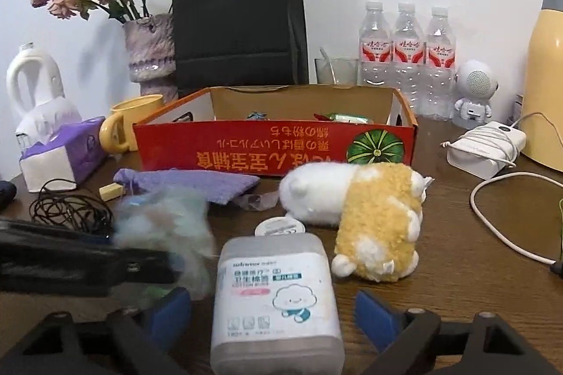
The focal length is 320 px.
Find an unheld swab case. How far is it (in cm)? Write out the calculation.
Pixel: (276, 305)
Endpoints: (215, 307), (336, 307)
Size in pixels = 336 − 215 = 121 px
True size ≈ 5.7 cm
Depth = focal length × true size ÷ size in pixels = 320 × 5.7 ÷ 121 = 15.1 cm
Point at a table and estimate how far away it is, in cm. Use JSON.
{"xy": [480, 272], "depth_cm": 21.0}
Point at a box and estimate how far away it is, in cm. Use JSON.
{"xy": [273, 151], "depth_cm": 33.4}
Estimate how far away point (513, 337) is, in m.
0.07
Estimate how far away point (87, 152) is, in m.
0.41
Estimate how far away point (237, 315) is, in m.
0.14
